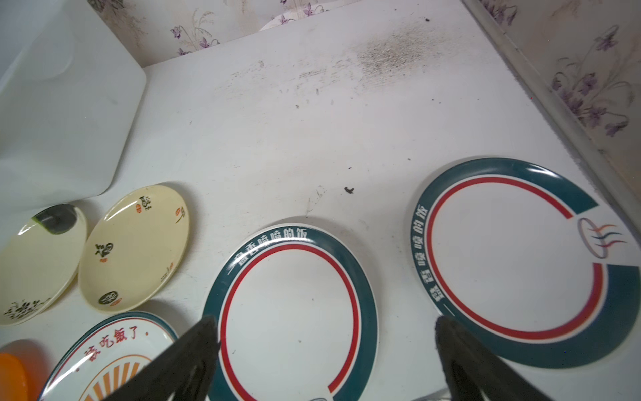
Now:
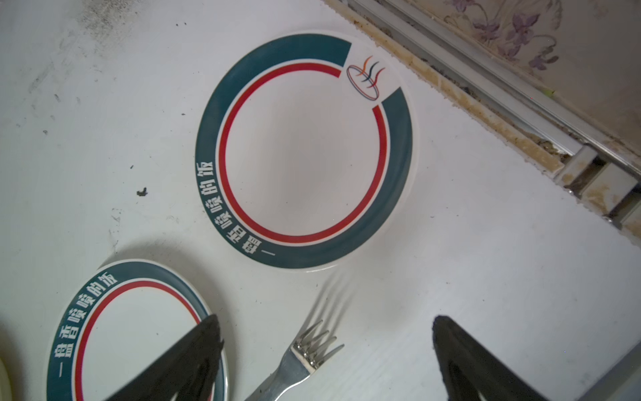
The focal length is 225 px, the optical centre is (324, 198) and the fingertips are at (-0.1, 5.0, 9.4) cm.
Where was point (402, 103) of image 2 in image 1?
[633, 279]
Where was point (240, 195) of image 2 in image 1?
[437, 248]
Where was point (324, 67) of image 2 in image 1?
[557, 204]
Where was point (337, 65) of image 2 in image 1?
[571, 210]
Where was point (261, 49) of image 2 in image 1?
[510, 161]
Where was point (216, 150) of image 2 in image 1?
[434, 204]
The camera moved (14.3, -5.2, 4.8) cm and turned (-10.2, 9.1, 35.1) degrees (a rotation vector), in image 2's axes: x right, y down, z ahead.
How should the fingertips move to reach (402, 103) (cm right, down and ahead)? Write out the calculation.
In image 1: (633, 279)
Lens distortion: small
With the camera's turn undone = (633, 279) rotated by (10.2, -9.1, -35.1) degrees = (535, 78)
Parallax in x = 535 - 402 = 133 px
Pixels from centre = 535 - 324 = 211 px
Depth = (focal length * move right - pixels from centre * move ahead) / parallax = (225 * 14.3 - 211 * 4.8) / 133 = (3217.5 - 1012.8) / 133 = 2204.7 / 133 = 16.6 cm
Right of the camera ~ 5.8 cm
Down from the camera ~ -6.6 cm
From the fingertips = (right, down, depth) - fingertips = (5.8, -6.6, 16.6) - (-0.1, 5.0, 9.4) = (5.9, -11.6, 7.2) cm
Between the fingers? no
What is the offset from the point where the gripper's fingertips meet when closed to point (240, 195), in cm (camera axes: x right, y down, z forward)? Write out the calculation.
In image 1: (437, 248)
Lens distortion: small
With the camera's turn undone = (437, 248) rotated by (10.2, -9.1, -35.1) degrees = (393, 149)
Parallax in x = 393 - 240 = 153 px
Pixels from centre = 393 - 324 = 69 px
Depth = (focal length * move right - pixels from centre * move ahead) / parallax = (225 * 14.3 - 69 * 4.8) / 153 = (3217.5 - 331.2) / 153 = 2886.3 / 153 = 18.9 cm
Right of the camera = (x - centre x) * depth / focal length = (240 - 324) * 18.9 / 225 = -7.1 cm
Down from the camera = (y - centre y) * depth / focal length = (195 - 198) * 18.9 / 225 = -0.3 cm
From the fingertips = (right, down, depth) - fingertips = (-7.1, -0.3, 18.9) - (-0.1, 5.0, 9.4) = (-7.0, -5.3, 9.5) cm
Between the fingers? no
